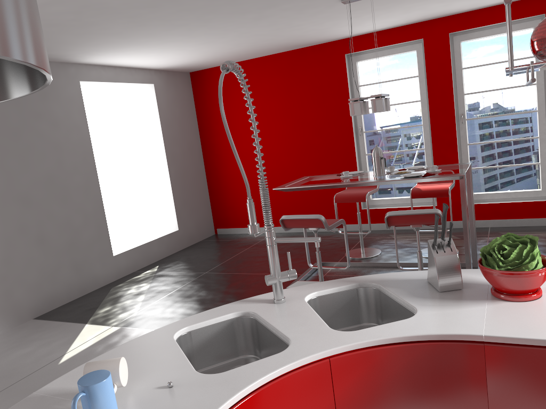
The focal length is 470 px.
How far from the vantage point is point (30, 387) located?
10.9ft

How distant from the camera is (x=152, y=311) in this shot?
4530 millimetres

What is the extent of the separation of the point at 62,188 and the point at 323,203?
11.3 feet

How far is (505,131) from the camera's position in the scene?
5718 mm

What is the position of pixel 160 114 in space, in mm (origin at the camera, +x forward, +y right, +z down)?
(6697, -1590, -1273)

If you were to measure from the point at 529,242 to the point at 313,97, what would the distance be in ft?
17.2

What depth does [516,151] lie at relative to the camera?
5710 millimetres

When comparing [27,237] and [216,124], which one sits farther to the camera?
[216,124]

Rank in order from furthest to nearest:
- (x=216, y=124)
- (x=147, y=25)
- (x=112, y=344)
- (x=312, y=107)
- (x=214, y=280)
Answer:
(x=216, y=124) > (x=312, y=107) > (x=214, y=280) > (x=147, y=25) > (x=112, y=344)

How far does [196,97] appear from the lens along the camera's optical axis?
739 centimetres

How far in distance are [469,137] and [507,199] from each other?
90 centimetres

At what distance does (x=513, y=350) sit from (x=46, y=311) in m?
4.75

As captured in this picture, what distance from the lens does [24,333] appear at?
4.42 m

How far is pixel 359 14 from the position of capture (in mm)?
4906

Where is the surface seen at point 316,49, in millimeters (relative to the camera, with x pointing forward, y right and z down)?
(6407, 589, -2106)

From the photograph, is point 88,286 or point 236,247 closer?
point 88,286

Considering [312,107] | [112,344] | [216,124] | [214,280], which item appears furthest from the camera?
[216,124]

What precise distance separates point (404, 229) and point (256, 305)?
191 inches

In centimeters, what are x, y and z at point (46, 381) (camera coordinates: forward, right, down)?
(339, -163, 127)

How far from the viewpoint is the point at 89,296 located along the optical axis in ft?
17.4

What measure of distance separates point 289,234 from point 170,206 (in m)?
1.80

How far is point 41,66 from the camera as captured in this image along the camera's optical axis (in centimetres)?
54
